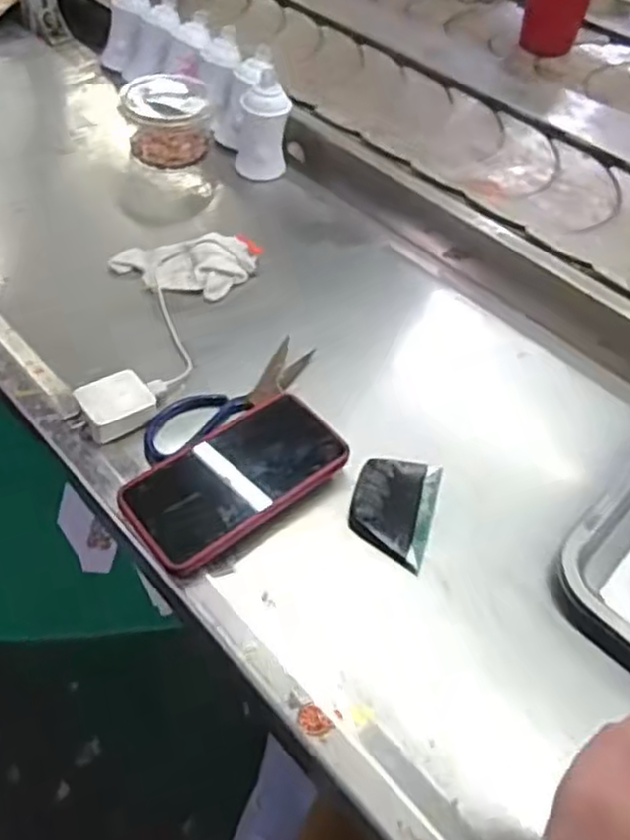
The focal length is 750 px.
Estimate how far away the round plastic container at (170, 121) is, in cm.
90.0
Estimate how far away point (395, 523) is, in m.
0.552
